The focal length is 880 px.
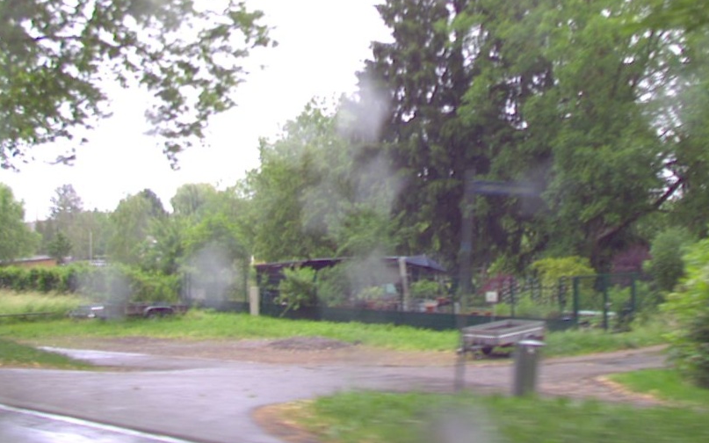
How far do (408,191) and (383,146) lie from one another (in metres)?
2.57

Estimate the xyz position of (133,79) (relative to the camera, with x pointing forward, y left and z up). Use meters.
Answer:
(24.06, 6.02, 3.73)

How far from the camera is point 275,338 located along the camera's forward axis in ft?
94.4

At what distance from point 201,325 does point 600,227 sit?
19067 mm

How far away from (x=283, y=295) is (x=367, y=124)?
1269 centimetres

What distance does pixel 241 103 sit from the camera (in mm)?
22393

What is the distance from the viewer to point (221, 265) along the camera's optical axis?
4864 centimetres

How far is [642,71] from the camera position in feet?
124

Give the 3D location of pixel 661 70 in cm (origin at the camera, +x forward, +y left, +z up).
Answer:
(3895, -1360, 647)

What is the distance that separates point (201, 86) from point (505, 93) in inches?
981

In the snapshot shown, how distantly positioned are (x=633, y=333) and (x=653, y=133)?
12.6 meters

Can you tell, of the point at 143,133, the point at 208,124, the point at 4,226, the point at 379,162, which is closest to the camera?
the point at 143,133

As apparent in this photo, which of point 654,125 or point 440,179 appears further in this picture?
point 440,179

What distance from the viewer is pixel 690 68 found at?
37.8 meters

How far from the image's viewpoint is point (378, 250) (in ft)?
118

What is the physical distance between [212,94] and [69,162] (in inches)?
239

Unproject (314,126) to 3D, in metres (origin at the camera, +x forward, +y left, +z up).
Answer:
(75.39, 3.40, 7.89)

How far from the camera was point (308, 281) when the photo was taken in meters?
34.7

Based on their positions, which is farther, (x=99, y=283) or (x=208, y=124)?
(x=99, y=283)

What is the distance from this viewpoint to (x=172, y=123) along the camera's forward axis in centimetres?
2204

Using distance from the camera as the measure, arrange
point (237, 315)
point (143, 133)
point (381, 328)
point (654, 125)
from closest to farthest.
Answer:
point (143, 133) < point (381, 328) < point (654, 125) < point (237, 315)

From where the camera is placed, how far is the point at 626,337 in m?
24.5

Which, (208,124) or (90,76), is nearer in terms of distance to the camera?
(90,76)
